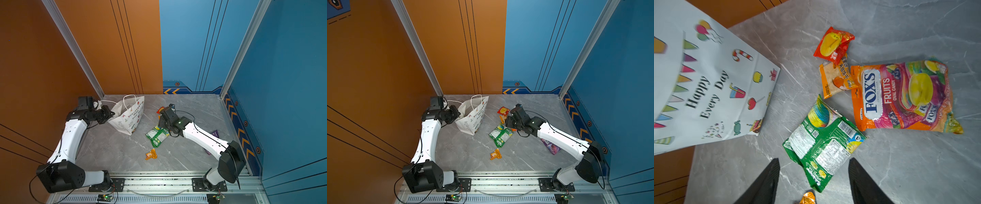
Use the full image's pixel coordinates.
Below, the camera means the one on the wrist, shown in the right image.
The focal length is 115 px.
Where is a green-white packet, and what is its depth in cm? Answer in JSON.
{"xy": [822, 146], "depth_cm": 24.4}
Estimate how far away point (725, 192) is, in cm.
36.5
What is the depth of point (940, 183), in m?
0.191
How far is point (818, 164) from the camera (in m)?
0.245
